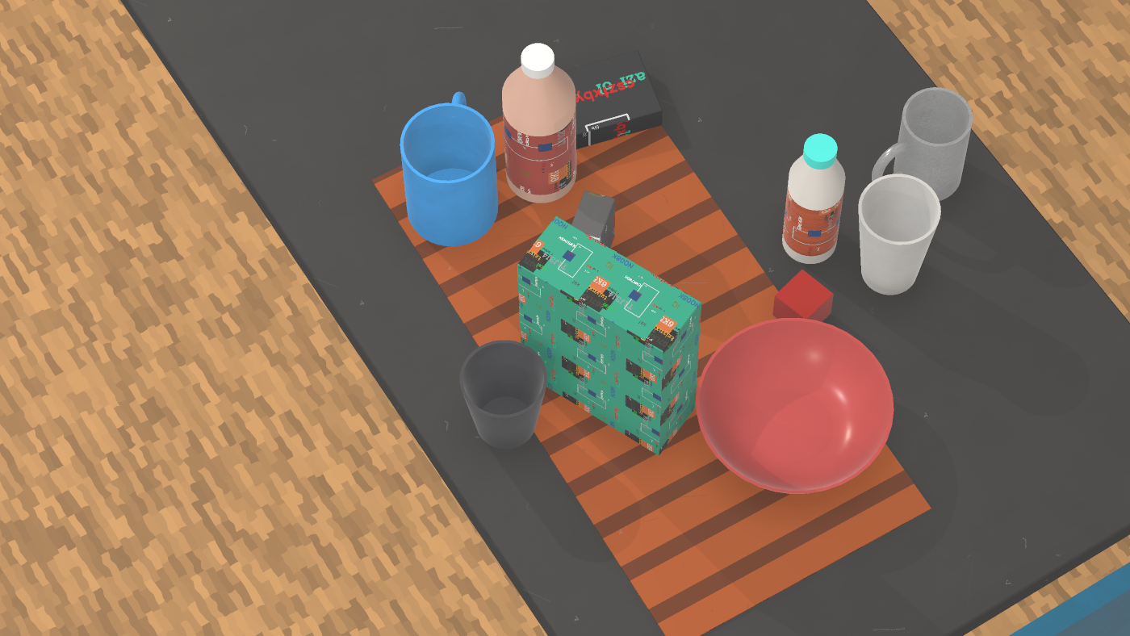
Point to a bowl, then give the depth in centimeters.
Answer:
(794, 405), 279.6 centimeters

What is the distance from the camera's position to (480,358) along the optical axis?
274.4cm

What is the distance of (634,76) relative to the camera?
2.942m

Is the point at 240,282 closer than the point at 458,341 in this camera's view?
No

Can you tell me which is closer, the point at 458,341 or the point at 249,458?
the point at 458,341

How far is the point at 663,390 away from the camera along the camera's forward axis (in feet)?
8.756

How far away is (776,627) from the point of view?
2.698 meters

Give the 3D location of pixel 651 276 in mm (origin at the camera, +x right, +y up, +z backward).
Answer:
(75, 36, -2636)

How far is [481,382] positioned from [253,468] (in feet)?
3.333

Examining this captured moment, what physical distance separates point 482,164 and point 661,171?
0.173m

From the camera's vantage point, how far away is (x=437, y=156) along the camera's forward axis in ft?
9.505

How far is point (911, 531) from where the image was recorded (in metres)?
2.741

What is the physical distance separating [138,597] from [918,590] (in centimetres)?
125.1

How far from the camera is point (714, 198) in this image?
114.54 inches

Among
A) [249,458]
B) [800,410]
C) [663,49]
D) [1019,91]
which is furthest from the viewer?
[1019,91]

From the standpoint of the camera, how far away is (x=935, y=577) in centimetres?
272.0

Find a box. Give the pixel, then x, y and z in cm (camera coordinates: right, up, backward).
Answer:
(610, 334), at (3.9, -1.4, -263.8)

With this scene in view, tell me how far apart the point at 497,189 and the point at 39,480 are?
3.433ft

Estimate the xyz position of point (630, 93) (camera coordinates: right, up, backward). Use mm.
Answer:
(63, 216, -2932)
